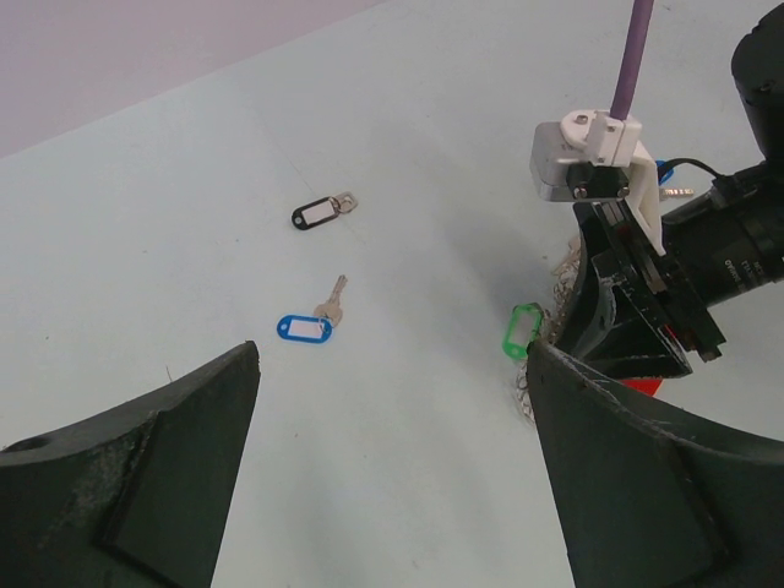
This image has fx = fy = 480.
If the green tag near <529, 315> switched sides relative to the gripper, would it end up on the camera's left? Answer: yes
As a shutter curtain closes across the frame starting from the left, which is hidden last, the green tag near <529, 315> or the silver key near <331, 311>? Answer: the green tag
